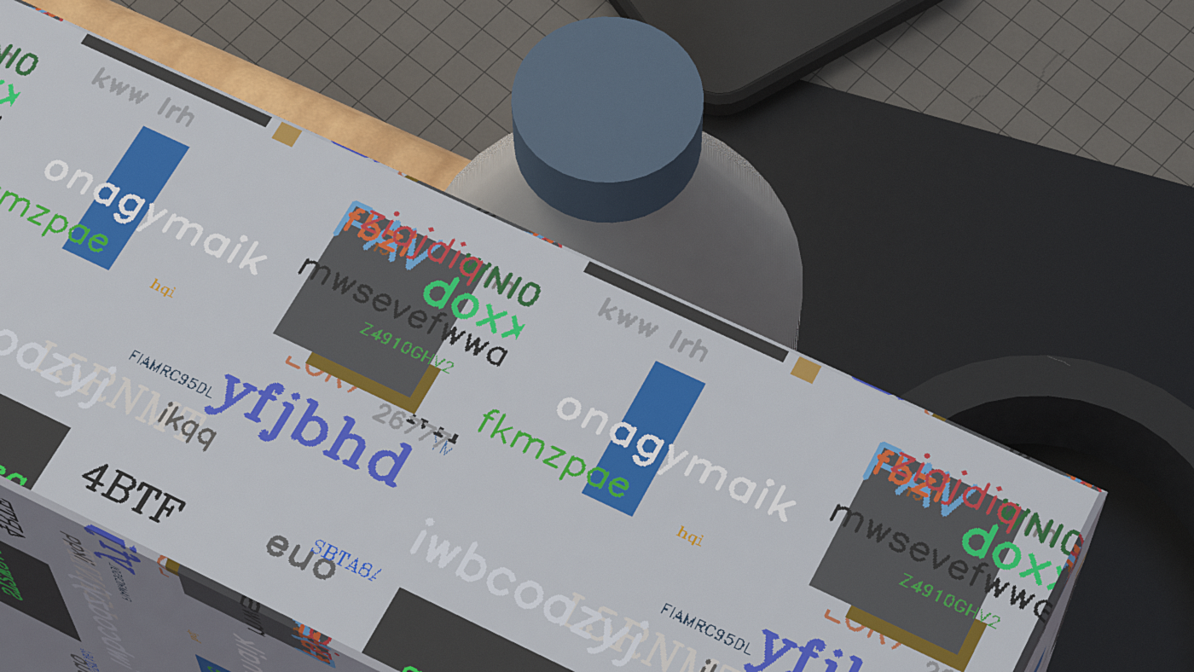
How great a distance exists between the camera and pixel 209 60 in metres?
0.699

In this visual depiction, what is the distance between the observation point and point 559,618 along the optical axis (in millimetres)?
359

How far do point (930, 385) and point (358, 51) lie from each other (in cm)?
16.1

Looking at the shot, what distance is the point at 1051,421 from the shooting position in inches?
26.47

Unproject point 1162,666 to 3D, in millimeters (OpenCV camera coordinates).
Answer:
(118, 69, 660)

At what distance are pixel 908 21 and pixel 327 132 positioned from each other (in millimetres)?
141

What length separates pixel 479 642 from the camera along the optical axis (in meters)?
0.358

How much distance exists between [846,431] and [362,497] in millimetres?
57

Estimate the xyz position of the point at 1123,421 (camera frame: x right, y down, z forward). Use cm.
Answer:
(11.0, 1.8, 66.2)

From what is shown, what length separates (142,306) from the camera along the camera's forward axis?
37.7 centimetres

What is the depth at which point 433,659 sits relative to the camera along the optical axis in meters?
0.357

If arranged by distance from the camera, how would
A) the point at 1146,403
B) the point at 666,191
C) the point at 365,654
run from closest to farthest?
the point at 365,654 < the point at 666,191 < the point at 1146,403

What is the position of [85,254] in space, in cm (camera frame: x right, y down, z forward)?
(-6.2, -1.0, 38.0)

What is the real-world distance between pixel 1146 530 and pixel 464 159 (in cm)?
16.8

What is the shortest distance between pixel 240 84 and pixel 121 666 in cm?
30.1

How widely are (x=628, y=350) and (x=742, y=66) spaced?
1.146ft

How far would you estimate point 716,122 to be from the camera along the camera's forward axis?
2.360 feet

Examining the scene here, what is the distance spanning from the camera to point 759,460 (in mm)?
368

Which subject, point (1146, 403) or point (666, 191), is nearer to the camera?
point (666, 191)

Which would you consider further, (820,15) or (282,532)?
(820,15)

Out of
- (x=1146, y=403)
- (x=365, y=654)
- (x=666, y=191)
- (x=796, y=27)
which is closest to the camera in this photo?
(x=365, y=654)

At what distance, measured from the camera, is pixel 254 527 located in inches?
14.34
